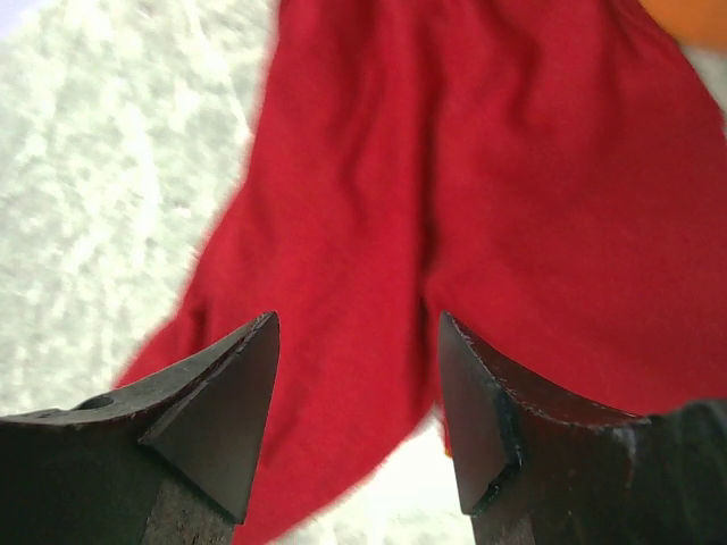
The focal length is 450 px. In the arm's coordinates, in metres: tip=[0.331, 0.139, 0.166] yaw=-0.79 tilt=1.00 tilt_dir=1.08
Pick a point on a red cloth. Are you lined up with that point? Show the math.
Red cloth: at (506, 164)
Where the gripper would land if lowered straight down: (466, 312)
Gap right in the image ~ 0.026 m
Gap up in the image ~ 0.093 m
Image right, in the arm's axes = (cos(yaw), sin(yaw)) = (cos(-0.79), sin(-0.79)) = (0.704, -0.710)
Image up, in the arm's axes = (-sin(yaw), cos(yaw)) = (0.710, 0.704)
Move = gap right * image right + gap up * image up = 0.026 * (0.704, -0.710) + 0.093 * (0.710, 0.704) = (0.084, 0.047) m
Goal = tip + move = (0.331, 0.139) + (0.084, 0.047) = (0.415, 0.186) m
Distance to move = sqrt(0.084**2 + 0.047**2) = 0.096 m
Lined up (within 0.02 m)? 0.096 >= 0.02, so no
